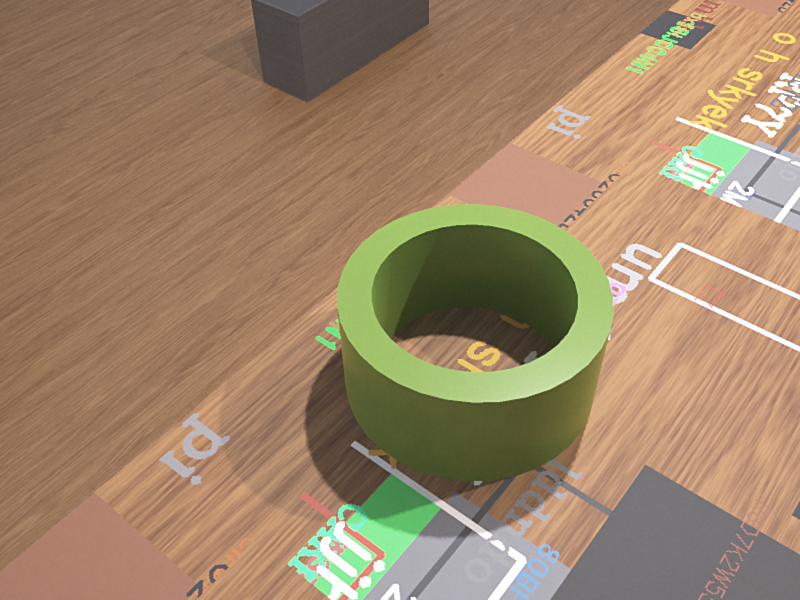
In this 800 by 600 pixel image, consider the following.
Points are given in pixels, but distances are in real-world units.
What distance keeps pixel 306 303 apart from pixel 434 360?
1246 mm

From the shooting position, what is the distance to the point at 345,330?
0.30 meters

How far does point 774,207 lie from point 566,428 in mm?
188

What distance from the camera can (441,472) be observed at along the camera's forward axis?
30.8cm

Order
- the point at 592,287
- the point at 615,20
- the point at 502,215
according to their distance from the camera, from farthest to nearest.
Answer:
the point at 615,20, the point at 502,215, the point at 592,287

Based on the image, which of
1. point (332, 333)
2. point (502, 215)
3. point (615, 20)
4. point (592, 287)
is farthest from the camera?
point (615, 20)

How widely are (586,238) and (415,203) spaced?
4.561ft

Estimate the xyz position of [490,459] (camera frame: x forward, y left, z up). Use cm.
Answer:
(30.0, -3.2, -5.7)

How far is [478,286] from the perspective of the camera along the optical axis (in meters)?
0.36

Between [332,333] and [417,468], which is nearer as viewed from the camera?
[417,468]

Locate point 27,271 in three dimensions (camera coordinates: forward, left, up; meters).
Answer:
(1.658, 0.735, 0.056)

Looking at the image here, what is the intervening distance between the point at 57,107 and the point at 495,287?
1973 millimetres

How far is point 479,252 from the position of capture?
34.7cm

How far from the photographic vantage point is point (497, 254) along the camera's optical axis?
0.34 metres

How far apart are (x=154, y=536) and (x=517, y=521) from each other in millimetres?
129

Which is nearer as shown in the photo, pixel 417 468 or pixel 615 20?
pixel 417 468

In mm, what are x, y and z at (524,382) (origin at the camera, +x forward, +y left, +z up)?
(281, -42, -28)

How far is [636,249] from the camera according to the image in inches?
15.54

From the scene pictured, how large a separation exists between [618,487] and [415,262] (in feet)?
0.38

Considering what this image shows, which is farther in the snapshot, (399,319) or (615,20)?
(615,20)

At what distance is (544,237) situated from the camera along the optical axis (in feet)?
1.08

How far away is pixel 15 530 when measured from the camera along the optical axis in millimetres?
1265

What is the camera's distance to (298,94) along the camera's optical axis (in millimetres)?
2056
